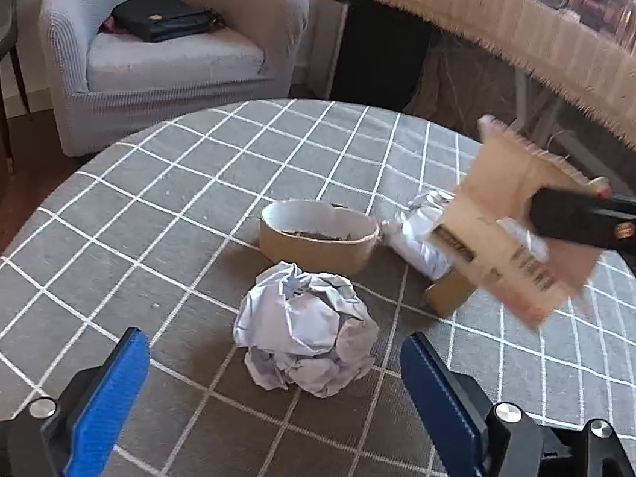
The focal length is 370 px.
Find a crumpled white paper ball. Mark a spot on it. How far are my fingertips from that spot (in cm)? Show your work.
Where the fingertips would meet: pixel (271, 331), depth: about 13.1 cm
Crumpled white paper ball: pixel (306, 330), depth: about 12.3 cm
Forward = object depth - fingertip depth = 12.3 - 13.1 = -0.8 cm
Right of the fingertips: about 1.2 cm
Down from the fingertips: about -0.2 cm
Straight-line distance = sqrt(forward^2 + right^2 + down^2) = sqrt((-0.8)^2 + 1.2^2 + (-0.2)^2) = 1.5 cm
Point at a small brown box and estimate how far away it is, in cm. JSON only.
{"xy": [448, 291], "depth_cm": 17.2}
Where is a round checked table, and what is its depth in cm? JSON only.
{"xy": [167, 198], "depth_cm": 21.6}
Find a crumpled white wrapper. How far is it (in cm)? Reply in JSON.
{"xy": [415, 234], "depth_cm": 18.0}
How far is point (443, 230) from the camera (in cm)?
15.9
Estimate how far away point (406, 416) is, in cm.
13.7
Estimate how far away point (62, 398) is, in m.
0.07
